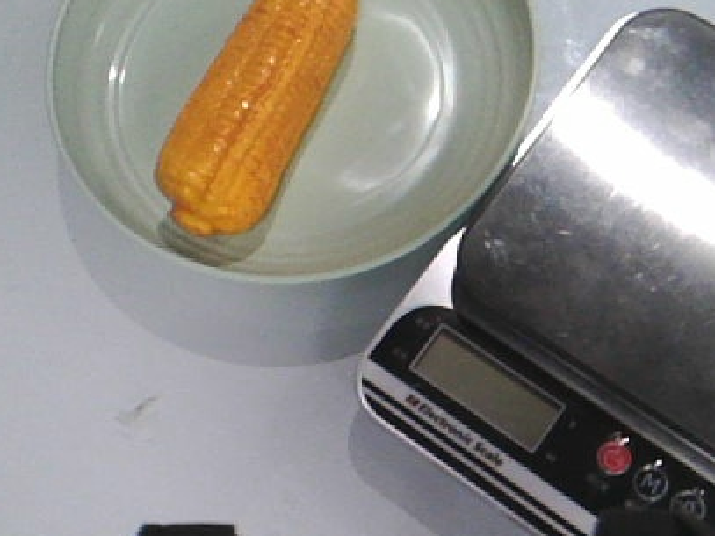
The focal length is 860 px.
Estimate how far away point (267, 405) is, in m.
0.342
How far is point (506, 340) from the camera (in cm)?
31.5
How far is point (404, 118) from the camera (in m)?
0.367
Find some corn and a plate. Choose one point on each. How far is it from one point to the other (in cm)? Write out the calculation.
Corn: at (243, 123), depth ≈ 32.4 cm
Plate: at (418, 127), depth ≈ 36.5 cm
Offset across the image ≈ 6.7 cm
Depth offset = 36.5 - 32.4 = 4.1 cm
Distance = sqrt(offset across the image^2 + depth offset^2) = sqrt(6.7^2 + 4.1^2) = 7.9 cm
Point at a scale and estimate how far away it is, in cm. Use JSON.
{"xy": [640, 329], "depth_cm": 30.1}
